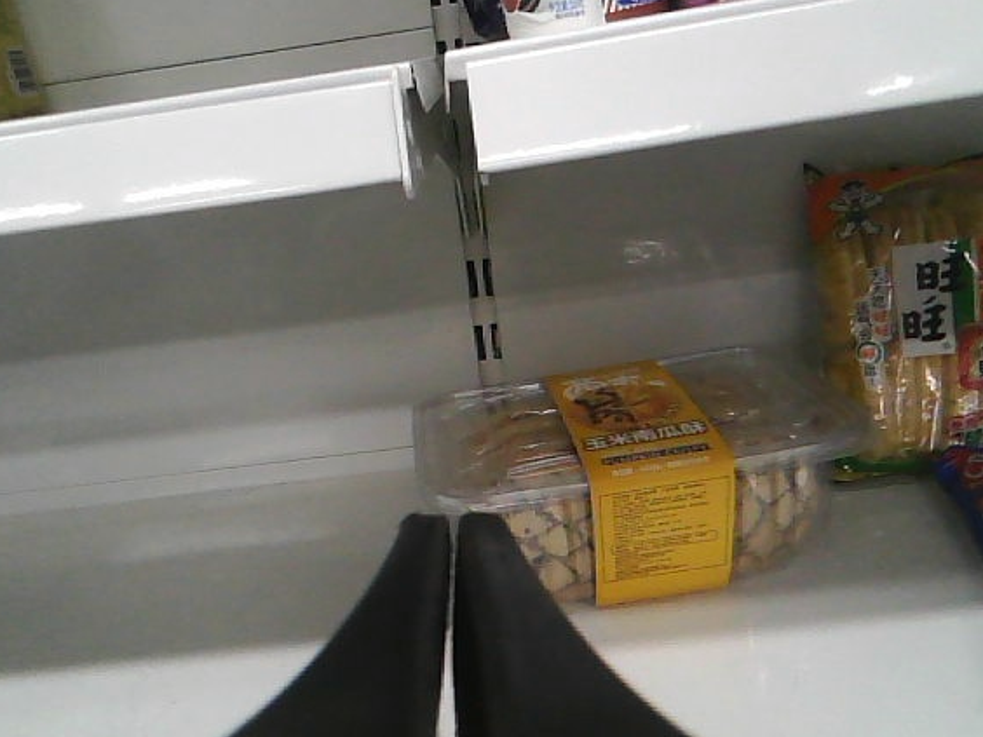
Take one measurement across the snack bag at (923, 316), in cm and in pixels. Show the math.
True span ≈ 18.1 cm
Edge pixels: (908, 168), (938, 450)
Span in the image = √((938 - 908)² + (450 - 168)²) = 284 px
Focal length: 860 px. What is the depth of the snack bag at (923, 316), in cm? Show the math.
Distance from the camera = focal length × true span / span in the image = 860 × 18.1 / 284 = 54.8 cm
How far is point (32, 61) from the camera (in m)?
0.562
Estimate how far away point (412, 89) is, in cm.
24.8
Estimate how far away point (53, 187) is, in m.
0.251
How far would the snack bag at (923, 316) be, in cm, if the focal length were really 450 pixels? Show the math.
Distance from the camera = focal length × true span / span in the image = 450 × 18.1 / 284 = 28.7 cm
